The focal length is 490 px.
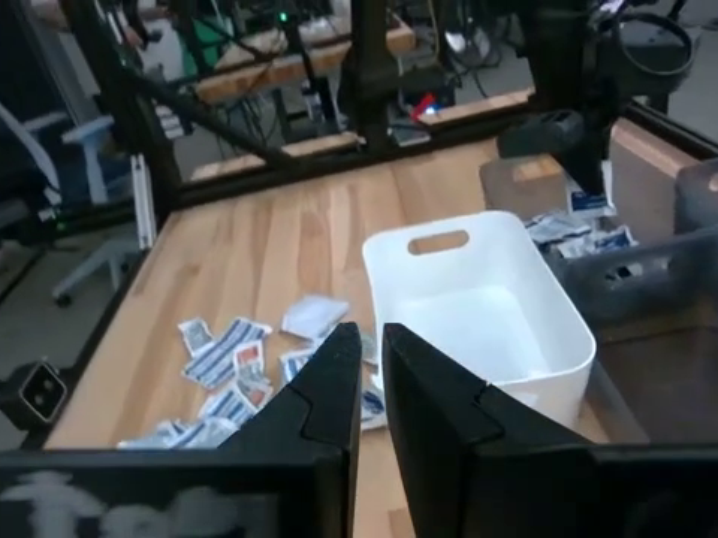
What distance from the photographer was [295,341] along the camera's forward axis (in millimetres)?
479

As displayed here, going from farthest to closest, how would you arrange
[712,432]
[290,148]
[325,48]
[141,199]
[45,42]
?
1. [45,42]
2. [325,48]
3. [290,148]
4. [141,199]
5. [712,432]

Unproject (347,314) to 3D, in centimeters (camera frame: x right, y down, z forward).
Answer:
(-1.2, 4.7, 50.0)

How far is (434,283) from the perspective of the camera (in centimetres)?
47.9

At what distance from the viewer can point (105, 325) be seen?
0.574 m

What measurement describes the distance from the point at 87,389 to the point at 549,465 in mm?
538

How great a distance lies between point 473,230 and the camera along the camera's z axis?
451mm

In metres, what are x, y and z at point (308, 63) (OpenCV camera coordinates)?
(-0.179, -0.731, 1.720)

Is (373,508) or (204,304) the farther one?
(204,304)

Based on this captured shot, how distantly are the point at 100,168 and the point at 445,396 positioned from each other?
2357 millimetres

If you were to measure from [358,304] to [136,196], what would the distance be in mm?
459

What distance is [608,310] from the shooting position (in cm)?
39.1

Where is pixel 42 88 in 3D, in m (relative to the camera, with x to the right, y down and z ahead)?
(-1.978, -1.127, 2.924)

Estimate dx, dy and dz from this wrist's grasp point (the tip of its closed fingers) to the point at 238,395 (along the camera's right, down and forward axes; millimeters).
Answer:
(-107, 88, 297)

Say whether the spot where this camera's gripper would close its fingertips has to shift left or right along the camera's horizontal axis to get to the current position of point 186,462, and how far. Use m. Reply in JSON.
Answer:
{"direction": "left", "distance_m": 0.017}

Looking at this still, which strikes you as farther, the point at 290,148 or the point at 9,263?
the point at 9,263

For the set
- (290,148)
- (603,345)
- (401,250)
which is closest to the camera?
(603,345)

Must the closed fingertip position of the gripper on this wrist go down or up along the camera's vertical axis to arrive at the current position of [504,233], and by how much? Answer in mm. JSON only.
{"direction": "up", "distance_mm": 50}

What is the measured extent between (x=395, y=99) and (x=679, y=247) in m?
0.486

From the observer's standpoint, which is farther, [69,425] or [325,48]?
[325,48]

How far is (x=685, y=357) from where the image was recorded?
1.229 ft

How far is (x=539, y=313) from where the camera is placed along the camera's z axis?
39.4 centimetres

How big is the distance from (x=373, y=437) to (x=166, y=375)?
22.8 cm

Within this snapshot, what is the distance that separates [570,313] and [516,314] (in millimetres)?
123

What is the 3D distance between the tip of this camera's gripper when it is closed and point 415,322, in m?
0.360

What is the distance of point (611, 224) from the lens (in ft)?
1.722

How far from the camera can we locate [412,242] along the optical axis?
0.473m
